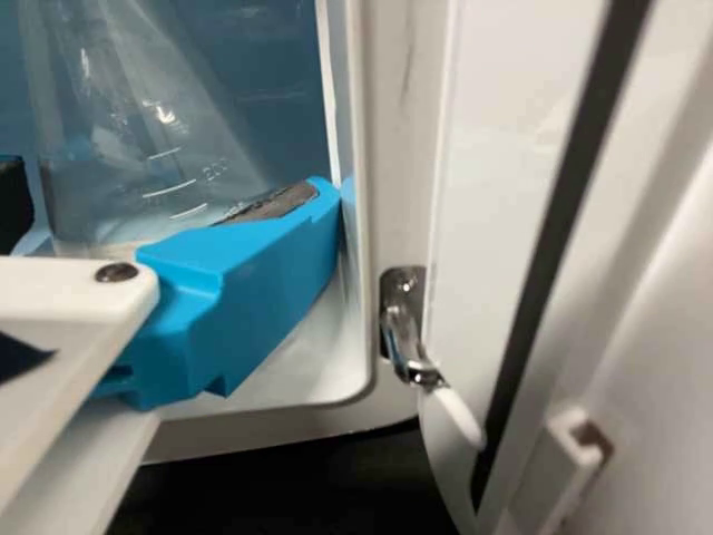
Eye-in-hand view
If you stretched a string from the spot at pixel <544, 200> straight to the spot at pixel <570, 353>, how long would it be?
2.1 cm
If you stretched a string from the spot at pixel <264, 379> straight to the spot at pixel <514, 40>, how long would it be?
12.2 cm
If you stretched a string from the spot at pixel <567, 291> straight to the spot at pixel <400, 422>, how long would it be?
11.7 cm
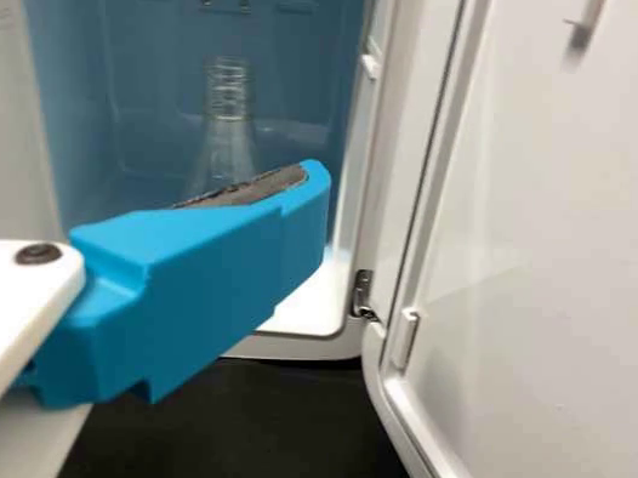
If you stretched a string from the spot at pixel <169, 398> straight to the spot at pixel <380, 64>, how long would it be?
22.1 cm
If you stretched a string from the spot at pixel <135, 115> straight to the spot at pixel <263, 337>, how long would it be?
25.0 cm
If you stretched a string from the spot at pixel <77, 114> straight to the spot at pixel <307, 467>, how long would it be?
30.0 cm
